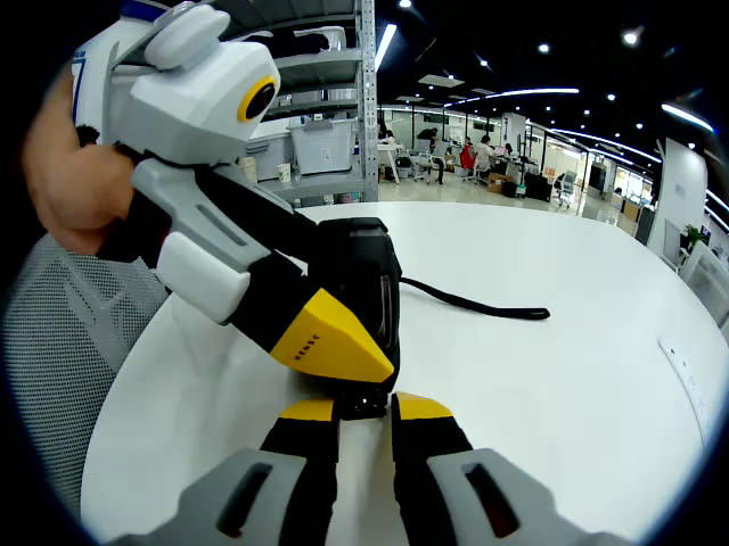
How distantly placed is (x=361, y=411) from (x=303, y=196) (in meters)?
0.902

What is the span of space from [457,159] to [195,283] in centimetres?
575.4

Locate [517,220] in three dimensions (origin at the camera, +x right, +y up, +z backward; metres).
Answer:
(0.289, 0.121, -0.396)

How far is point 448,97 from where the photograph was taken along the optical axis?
4472mm

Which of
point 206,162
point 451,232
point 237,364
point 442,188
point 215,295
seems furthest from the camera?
point 442,188

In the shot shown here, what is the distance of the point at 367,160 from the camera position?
0.827 m

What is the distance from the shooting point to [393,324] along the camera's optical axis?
11.1 centimetres

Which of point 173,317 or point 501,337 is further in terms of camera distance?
point 173,317

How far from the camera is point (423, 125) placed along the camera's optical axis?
4.867m

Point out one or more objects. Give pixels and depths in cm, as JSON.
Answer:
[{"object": "tape measure", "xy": [362, 280], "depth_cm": 10.5}]

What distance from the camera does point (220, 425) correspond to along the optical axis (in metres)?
0.106

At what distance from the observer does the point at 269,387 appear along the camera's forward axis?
0.135 metres

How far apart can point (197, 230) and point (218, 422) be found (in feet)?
0.390

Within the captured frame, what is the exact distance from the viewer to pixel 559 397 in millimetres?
111

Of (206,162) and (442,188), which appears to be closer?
(206,162)

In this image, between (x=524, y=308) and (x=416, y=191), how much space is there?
375.9 cm

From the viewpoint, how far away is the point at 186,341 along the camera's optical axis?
0.526ft

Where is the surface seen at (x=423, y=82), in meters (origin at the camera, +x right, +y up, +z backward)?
(1.217, 4.538, -3.980)
